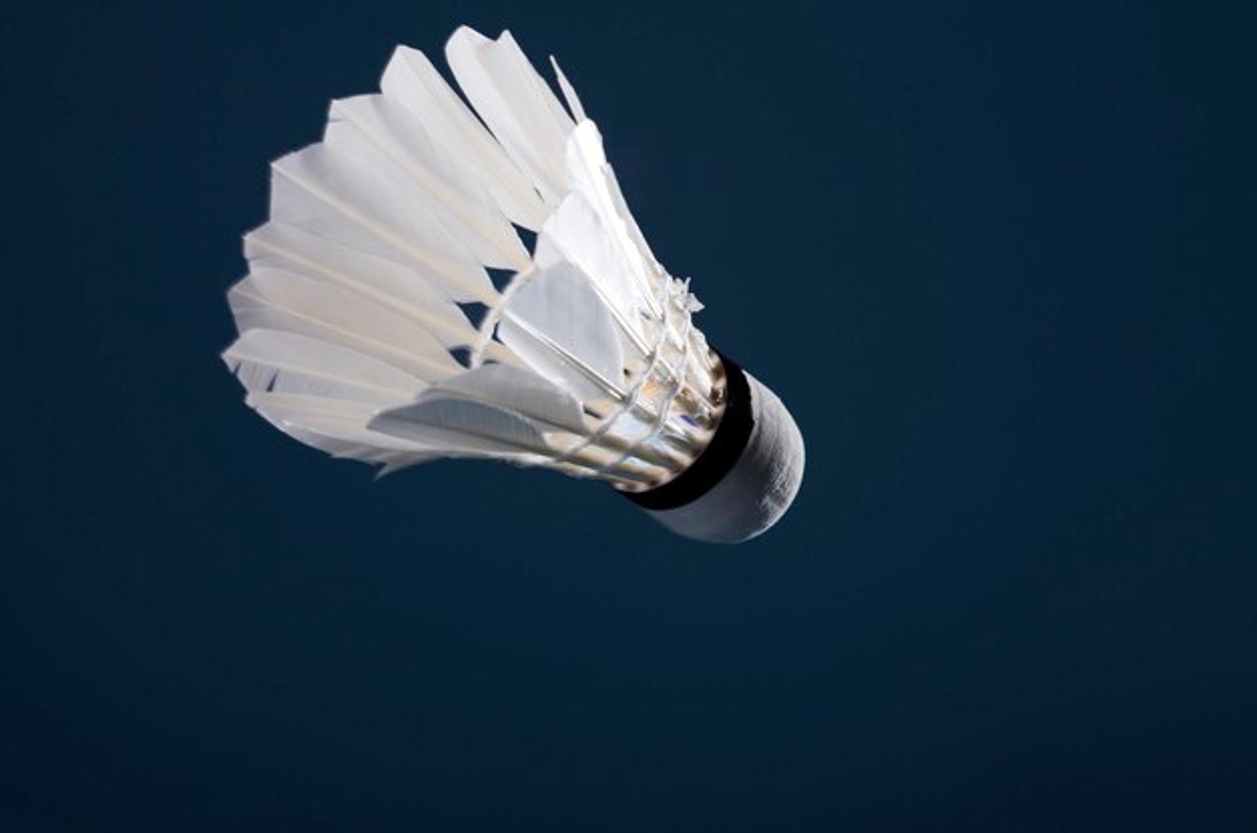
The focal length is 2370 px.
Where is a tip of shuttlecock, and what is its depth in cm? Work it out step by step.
Pixel: (735, 470)
Endpoints: (689, 536), (782, 404)
Apparent size = sqrt((782 - 689)^2 + (536 - 404)^2) = 161 px
Actual size ≈ 2.4 cm
Depth = focal length * actual size / apparent size = 2370 * 2.4 / 161 = 35.3 cm
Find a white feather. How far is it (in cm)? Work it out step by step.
Pixel: (338, 322)
Endpoints: (235, 286), (460, 368)
Apparent size = sqrt((460 - 235)^2 + (368 - 286)^2) = 239 px
Actual size ≈ 3.4 cm
Depth = focal length * actual size / apparent size = 2370 * 3.4 / 239 = 33.7 cm
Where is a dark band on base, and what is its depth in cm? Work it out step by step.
Pixel: (713, 450)
Endpoints: (657, 510), (749, 386)
Apparent size = sqrt((749 - 657)^2 + (510 - 386)^2) = 154 px
Actual size ≈ 2.3 cm
Depth = focal length * actual size / apparent size = 2370 * 2.3 / 154 = 35.4 cm
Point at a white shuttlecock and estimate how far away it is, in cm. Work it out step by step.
Pixel: (509, 338)
Endpoints: (272, 165), (790, 498)
Apparent size = sqrt((790 - 272)^2 + (498 - 165)^2) = 616 px
Actual size ≈ 8.6 cm
Depth = focal length * actual size / apparent size = 2370 * 8.6 / 616 = 33.1 cm
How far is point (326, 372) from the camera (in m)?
0.331
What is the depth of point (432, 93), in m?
0.342
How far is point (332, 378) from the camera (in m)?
0.332
